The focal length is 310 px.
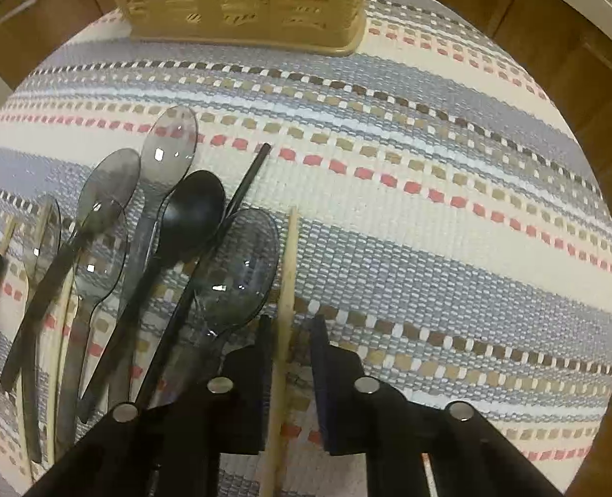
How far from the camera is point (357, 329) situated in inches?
5.16

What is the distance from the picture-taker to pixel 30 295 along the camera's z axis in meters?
0.130

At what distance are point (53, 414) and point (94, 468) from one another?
125 millimetres

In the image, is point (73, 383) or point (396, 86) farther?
point (396, 86)

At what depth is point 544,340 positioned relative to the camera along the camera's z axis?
0.420ft

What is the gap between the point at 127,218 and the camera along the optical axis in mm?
143

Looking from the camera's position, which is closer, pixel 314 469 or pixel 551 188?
pixel 314 469

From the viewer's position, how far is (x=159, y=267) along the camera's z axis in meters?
0.134

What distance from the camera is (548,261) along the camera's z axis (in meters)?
0.139

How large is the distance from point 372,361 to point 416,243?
58 millimetres

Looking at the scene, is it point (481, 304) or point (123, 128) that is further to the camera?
point (123, 128)

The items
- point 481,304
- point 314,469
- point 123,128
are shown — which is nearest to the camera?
point 314,469

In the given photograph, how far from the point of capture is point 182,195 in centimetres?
12.9

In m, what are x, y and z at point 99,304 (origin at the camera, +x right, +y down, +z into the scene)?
(-0.105, 0.029, 0.131)

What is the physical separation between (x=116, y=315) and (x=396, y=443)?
0.449 ft

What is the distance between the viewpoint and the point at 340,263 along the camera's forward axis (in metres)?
0.139

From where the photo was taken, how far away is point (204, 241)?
12.5 centimetres

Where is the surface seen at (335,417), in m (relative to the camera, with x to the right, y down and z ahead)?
(0.007, 0.040, 0.065)

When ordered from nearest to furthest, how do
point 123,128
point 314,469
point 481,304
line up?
point 314,469
point 481,304
point 123,128

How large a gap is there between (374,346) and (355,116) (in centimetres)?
12.0

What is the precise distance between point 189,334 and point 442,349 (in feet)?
0.381

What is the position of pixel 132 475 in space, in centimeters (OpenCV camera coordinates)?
(-3.8, 5.1, 4.7)

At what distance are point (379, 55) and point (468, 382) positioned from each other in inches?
7.93
